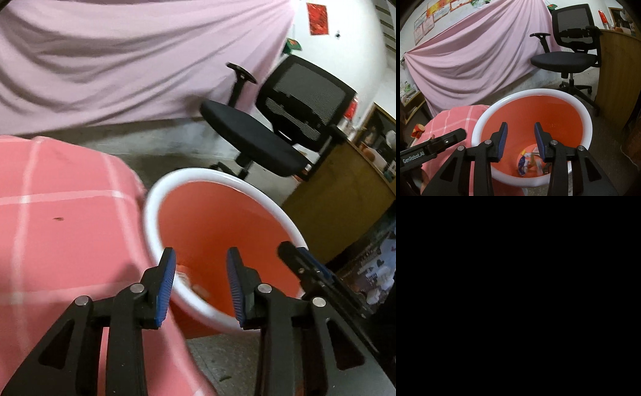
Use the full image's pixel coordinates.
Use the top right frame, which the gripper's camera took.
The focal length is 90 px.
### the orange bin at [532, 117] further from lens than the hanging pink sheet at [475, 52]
no

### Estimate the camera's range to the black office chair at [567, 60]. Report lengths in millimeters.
Roughly 483 millimetres from the viewpoint.

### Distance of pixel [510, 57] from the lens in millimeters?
About 875 millimetres.

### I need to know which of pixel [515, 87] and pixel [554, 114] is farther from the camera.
Pixel [515, 87] is farther.

